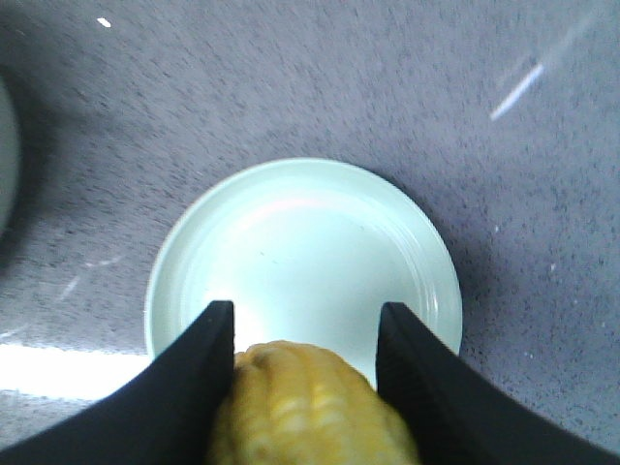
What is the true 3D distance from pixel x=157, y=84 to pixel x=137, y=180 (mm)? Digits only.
74

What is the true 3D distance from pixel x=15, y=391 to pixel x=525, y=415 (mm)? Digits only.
340

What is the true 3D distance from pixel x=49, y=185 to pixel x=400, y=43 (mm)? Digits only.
279

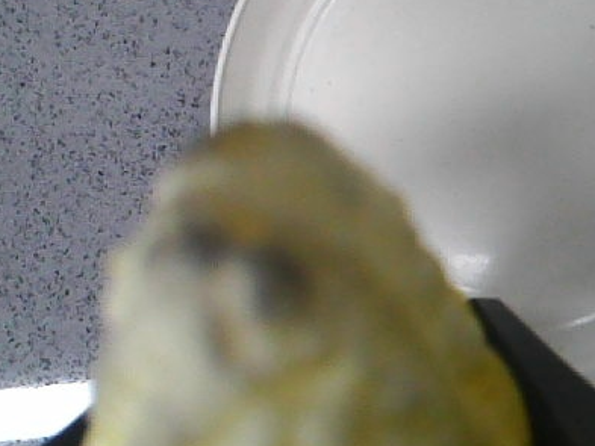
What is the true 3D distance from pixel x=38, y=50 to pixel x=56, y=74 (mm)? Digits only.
15

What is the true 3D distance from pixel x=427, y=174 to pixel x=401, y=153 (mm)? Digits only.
12

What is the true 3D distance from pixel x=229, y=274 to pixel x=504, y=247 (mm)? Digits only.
197

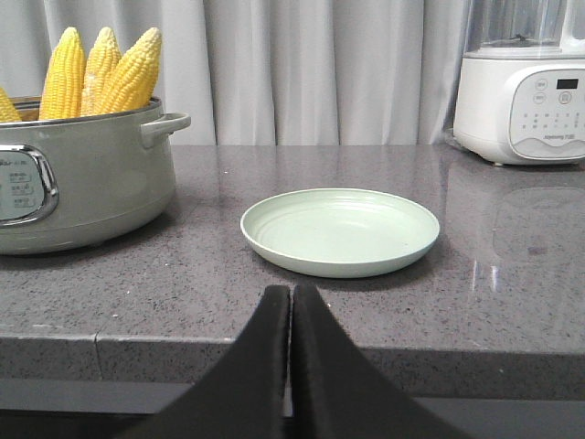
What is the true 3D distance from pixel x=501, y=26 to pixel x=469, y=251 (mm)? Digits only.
532

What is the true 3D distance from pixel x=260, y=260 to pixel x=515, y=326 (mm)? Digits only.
222

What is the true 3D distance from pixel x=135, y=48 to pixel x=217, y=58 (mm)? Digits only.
421

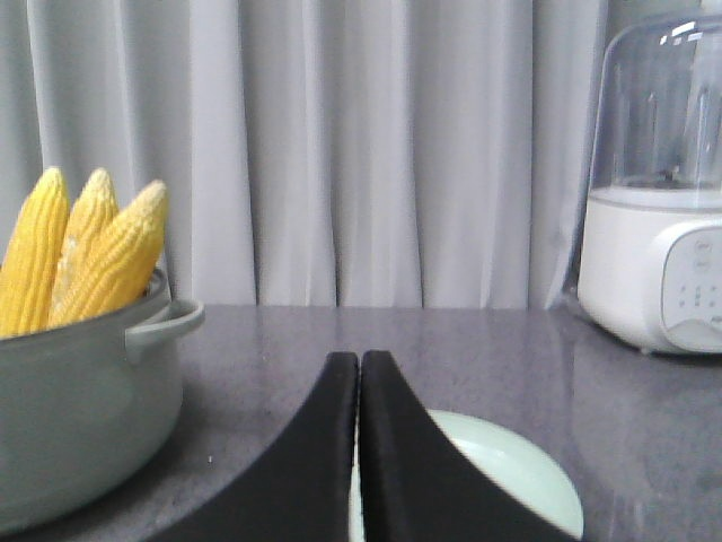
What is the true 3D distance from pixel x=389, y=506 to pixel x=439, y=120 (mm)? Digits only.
757

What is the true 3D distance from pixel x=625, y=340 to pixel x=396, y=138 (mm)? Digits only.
385

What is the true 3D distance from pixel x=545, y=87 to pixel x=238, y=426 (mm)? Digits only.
586

